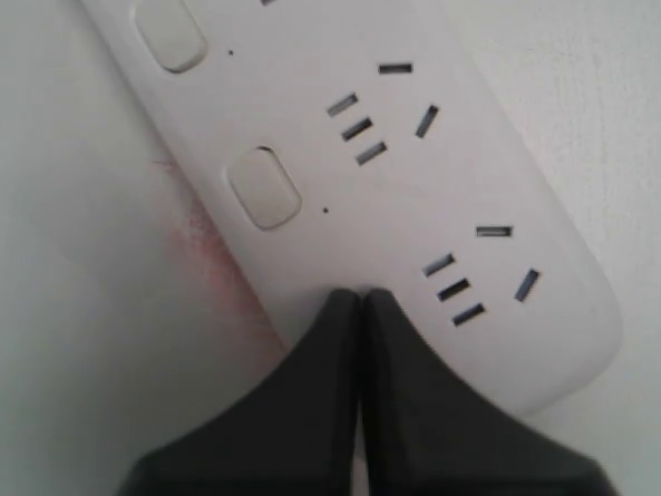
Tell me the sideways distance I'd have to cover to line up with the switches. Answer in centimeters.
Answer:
Left: 2.2 cm
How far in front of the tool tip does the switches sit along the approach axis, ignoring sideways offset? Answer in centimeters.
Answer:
Approx. 1.6 cm
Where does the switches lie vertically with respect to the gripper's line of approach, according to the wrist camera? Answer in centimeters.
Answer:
Up: 3.4 cm
